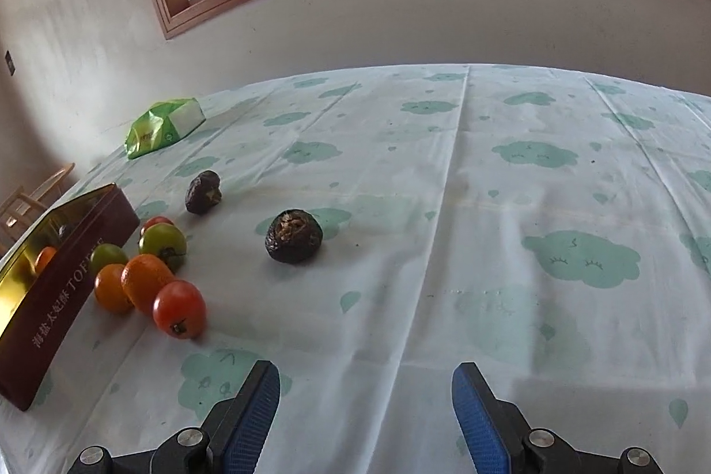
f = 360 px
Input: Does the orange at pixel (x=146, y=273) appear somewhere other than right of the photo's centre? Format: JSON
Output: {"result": "yes"}
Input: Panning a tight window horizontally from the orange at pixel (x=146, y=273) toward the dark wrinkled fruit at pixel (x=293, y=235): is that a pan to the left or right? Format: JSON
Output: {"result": "right"}
